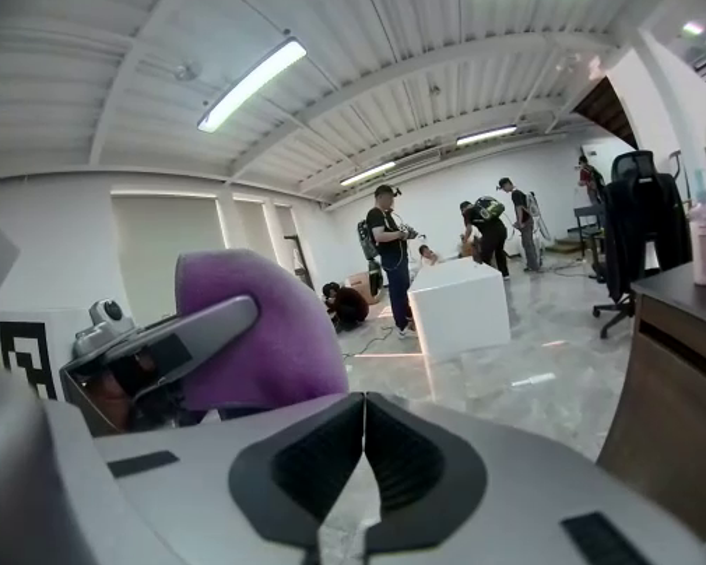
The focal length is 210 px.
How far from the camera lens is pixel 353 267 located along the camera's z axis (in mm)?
5165

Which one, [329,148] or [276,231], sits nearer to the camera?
[329,148]

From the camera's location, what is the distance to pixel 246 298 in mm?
142

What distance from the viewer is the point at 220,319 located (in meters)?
0.126

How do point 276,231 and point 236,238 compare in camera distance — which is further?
point 276,231

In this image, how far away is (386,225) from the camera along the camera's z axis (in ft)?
6.860

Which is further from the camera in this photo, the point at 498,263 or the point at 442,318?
the point at 498,263

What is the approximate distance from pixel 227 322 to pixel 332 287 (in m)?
3.045

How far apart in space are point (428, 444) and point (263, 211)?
169.55 inches

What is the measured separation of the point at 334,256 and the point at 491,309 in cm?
414.9

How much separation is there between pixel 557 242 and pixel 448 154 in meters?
3.071

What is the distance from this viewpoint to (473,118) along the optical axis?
284.4cm

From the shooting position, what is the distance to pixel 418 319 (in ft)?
5.479

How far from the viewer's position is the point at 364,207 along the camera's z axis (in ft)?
15.864

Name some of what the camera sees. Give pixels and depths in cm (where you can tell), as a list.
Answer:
- dark cabinet (695, 414)
- cloth (259, 336): 14.5 cm

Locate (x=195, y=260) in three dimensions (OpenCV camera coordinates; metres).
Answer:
(-0.109, -0.015, 0.128)

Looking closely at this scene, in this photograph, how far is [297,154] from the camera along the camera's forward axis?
3.189 m

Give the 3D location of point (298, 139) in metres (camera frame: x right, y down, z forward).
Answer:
(-0.825, -2.127, 2.781)
